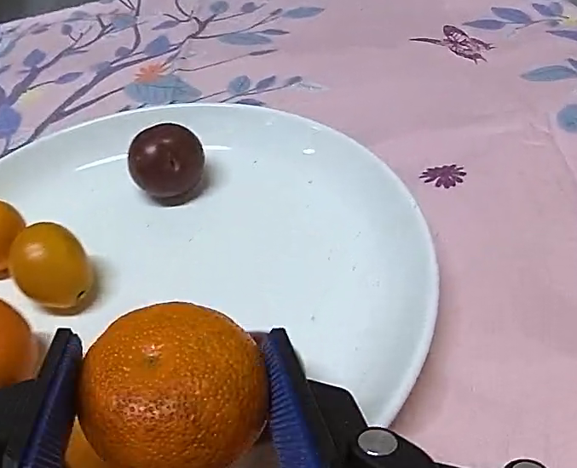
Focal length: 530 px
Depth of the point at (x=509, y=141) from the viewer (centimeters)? 29.6 centimeters
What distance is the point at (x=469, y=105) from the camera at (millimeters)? 336 millimeters
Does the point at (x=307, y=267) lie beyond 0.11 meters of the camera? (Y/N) Y
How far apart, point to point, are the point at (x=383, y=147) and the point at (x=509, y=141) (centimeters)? 7.9 centimeters
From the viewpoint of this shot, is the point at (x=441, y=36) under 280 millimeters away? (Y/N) N
